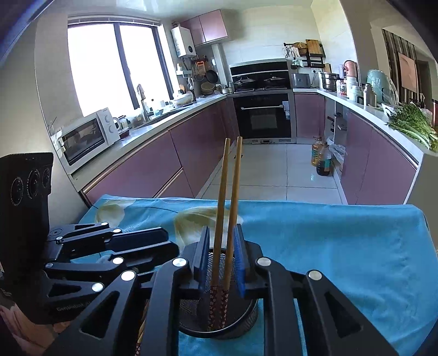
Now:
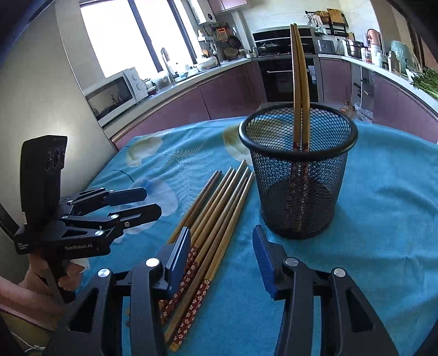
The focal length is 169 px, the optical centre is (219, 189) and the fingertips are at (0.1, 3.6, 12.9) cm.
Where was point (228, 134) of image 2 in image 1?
[179, 221]
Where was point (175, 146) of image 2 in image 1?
[134, 226]
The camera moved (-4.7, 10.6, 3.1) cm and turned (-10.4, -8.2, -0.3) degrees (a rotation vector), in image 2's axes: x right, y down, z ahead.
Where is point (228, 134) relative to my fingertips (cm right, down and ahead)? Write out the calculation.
Same point in image 1: (179, 221)
Lens distortion: too large to triangulate
Estimated depth ≈ 29.8 cm
Right of the camera ≈ 1.7 cm
Down from the camera ≈ -10.2 cm
Offset = (right, down, depth) - fingertips = (1.7, -10.2, 29.8) - (0.1, 3.6, 12.9) = (1.6, -13.8, 16.9) cm
Would closing now pinch that exact spot? no
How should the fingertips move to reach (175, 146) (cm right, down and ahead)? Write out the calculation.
Same point in image 1: (134, 226)
Lens distortion: too large to triangulate
Estimated depth ≈ 33.5 cm
Right of the camera ≈ -9.1 cm
Down from the camera ≈ -9.0 cm
Offset = (right, down, depth) - fingertips = (-9.1, -9.0, 33.5) - (0.1, 3.6, 12.9) = (-9.2, -12.6, 20.6) cm
Would closing now pinch that exact spot? no
